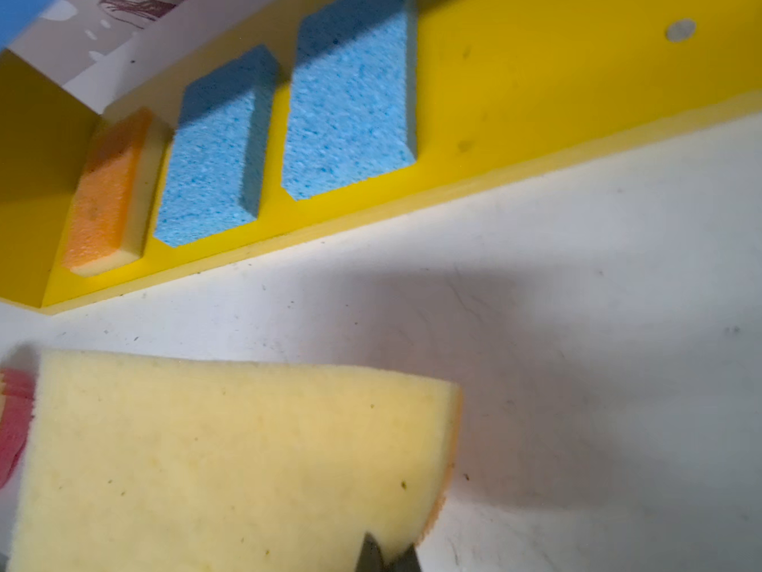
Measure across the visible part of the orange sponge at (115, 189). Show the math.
Actual size ≈ 12.0 cm
Endpoints: (96, 274), (134, 113)
Size in the image = sqrt((134 - 96)^2 + (274 - 113)^2) = 165 px
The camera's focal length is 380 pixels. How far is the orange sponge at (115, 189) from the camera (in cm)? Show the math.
Depth = focal length * actual size / size in the image = 380 * 12.0 / 165 = 27.6 cm
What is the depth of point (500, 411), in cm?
15.3
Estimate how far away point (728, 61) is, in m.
0.140
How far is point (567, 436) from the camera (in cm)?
14.1
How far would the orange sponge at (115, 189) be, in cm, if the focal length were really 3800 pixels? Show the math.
Depth = focal length * actual size / size in the image = 3800 * 12.0 / 165 = 276.4 cm
